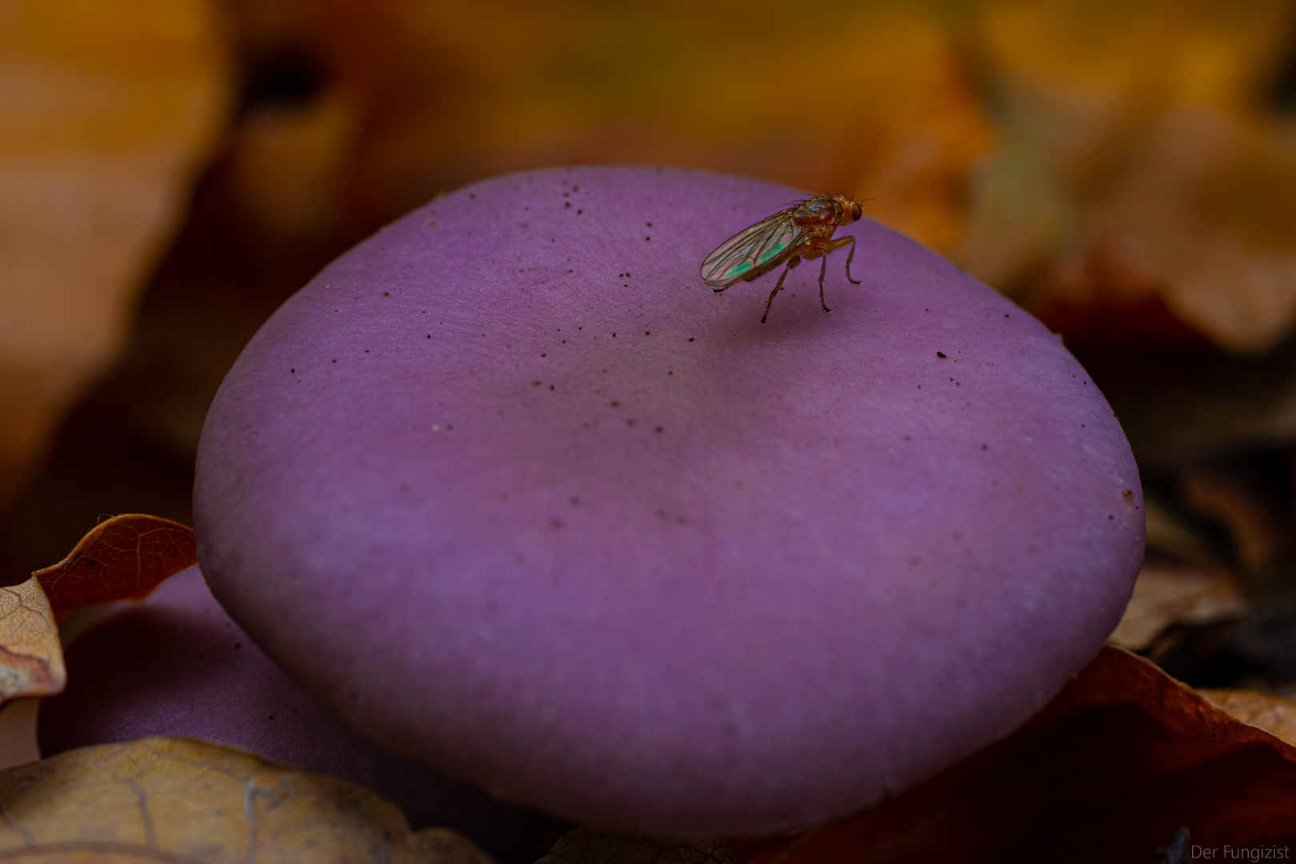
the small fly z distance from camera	0.08 metres
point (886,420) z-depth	0.08 metres
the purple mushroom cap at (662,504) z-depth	0.07 metres
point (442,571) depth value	0.07 metres
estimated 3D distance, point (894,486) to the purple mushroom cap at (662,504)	0.01 metres
